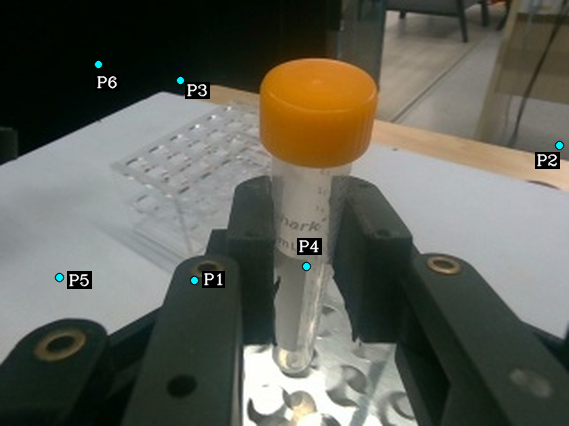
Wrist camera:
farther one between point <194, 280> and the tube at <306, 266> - the tube at <306, 266>
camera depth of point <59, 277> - 0.316 m
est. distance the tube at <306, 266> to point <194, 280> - 0.031 m
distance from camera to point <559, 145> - 1.733 m
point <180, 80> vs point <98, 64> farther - point <180, 80>
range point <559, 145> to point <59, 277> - 2.029 m
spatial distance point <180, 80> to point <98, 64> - 0.313 m
